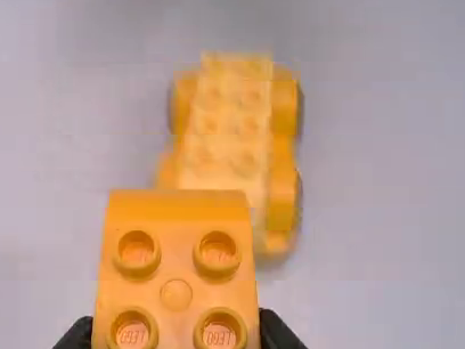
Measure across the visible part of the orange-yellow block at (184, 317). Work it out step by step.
Real size ≈ 3.2 cm
Edges: (95, 317), (258, 317)
Size in the image = 258 - 95 = 163 px
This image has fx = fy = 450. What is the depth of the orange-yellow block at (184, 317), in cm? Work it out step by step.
Depth = focal length * real size / size in the image = 450 * 3.2 / 163 = 8.8 cm
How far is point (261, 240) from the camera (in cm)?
16.7
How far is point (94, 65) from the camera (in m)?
0.272
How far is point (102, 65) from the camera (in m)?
0.271
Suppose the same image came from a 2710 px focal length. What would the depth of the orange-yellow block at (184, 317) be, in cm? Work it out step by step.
Depth = focal length * real size / size in the image = 2710 * 3.2 / 163 = 53.2 cm
